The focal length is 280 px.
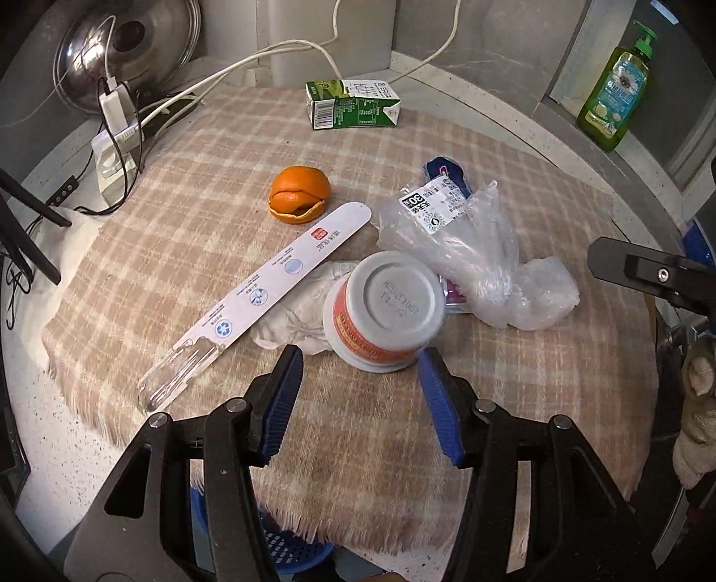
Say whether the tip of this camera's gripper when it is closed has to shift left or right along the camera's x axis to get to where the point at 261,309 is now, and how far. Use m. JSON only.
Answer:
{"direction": "left", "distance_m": 0.064}

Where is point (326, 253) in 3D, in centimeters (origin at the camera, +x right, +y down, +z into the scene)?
(-2.3, -2.1, 18.8)

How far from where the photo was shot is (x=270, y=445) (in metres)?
0.068

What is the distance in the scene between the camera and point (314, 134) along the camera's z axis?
28.0cm

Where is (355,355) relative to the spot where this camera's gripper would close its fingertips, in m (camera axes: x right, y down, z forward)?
(-0.002, 0.007, 0.026)

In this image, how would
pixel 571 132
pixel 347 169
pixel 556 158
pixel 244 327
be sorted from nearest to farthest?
pixel 244 327
pixel 347 169
pixel 571 132
pixel 556 158

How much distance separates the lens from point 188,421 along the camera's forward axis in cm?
7.1

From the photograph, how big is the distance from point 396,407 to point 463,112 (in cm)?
46.6

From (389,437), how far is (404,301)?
0.081m

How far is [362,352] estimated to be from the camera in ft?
0.481

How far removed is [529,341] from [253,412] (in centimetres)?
19.3

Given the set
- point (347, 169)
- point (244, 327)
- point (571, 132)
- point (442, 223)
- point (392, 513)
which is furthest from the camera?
point (571, 132)

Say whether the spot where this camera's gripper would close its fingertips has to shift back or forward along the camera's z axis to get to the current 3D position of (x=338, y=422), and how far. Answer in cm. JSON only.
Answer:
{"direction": "forward", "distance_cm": 2.0}

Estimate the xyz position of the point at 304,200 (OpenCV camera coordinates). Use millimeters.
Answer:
(-41, -61, 197)

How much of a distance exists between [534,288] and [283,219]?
18.9cm

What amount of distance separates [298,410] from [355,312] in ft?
0.240

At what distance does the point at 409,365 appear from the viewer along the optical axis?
167mm

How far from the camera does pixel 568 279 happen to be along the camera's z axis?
0.152 m

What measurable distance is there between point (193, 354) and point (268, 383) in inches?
4.11

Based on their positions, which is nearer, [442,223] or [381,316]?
[381,316]

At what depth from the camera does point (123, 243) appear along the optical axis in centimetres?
18.6

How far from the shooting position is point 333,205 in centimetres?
23.1

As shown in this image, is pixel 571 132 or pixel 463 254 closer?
pixel 463 254

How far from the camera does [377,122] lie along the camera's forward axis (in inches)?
11.61

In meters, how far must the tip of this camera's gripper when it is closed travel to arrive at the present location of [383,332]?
0.017

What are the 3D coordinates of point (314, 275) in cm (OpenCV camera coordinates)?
(-3.1, -0.6, 18.7)

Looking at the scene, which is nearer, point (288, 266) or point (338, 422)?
point (338, 422)
